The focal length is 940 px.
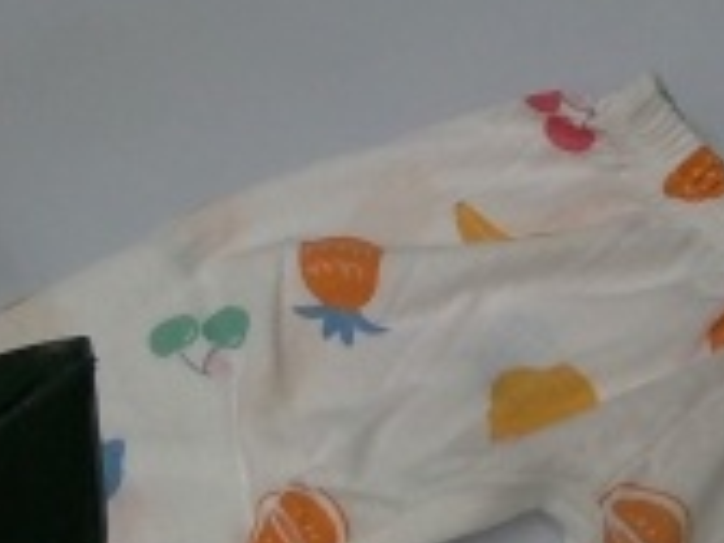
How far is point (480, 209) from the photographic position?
0.896 ft

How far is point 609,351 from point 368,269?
7.3 cm

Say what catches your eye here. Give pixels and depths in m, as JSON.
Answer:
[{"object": "shorts", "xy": [415, 346], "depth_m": 0.250}]

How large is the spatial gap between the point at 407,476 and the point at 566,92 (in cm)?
13.9

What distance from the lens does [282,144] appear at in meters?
0.317

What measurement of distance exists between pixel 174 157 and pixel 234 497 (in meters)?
0.135

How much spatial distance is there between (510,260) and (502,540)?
0.077 meters

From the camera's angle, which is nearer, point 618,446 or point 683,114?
point 618,446

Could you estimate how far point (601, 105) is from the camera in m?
0.279

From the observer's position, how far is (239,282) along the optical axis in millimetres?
280

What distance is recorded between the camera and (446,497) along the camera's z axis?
0.692ft

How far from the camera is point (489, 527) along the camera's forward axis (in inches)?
8.51

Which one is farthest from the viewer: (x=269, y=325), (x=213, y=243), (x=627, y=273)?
(x=213, y=243)

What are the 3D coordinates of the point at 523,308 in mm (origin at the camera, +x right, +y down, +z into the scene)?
(43, 10, 246)

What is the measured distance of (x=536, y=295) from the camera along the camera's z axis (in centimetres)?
24.7

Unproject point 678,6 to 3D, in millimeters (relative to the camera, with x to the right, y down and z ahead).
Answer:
(108, -90, 310)

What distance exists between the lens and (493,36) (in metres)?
0.324

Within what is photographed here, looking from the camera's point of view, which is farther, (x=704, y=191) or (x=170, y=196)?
(x=170, y=196)
